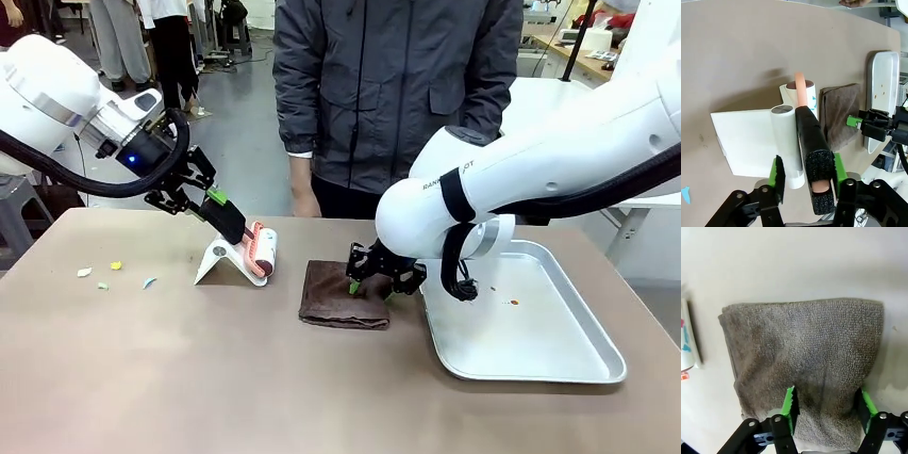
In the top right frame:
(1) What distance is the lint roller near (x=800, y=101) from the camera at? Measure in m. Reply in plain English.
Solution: The z-distance from the camera to the lint roller near (x=800, y=101) is 0.213 m.
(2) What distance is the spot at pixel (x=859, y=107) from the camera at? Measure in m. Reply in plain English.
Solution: The z-distance from the camera to the spot at pixel (x=859, y=107) is 0.497 m.
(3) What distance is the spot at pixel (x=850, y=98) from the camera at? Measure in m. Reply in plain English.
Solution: The z-distance from the camera to the spot at pixel (x=850, y=98) is 0.415 m.
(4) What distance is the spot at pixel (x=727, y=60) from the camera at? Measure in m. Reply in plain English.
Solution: The z-distance from the camera to the spot at pixel (x=727, y=60) is 0.204 m.
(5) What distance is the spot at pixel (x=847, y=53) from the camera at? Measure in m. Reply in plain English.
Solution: The z-distance from the camera to the spot at pixel (x=847, y=53) is 0.386 m.
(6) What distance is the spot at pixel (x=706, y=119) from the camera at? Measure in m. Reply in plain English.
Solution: The z-distance from the camera to the spot at pixel (x=706, y=119) is 0.202 m.
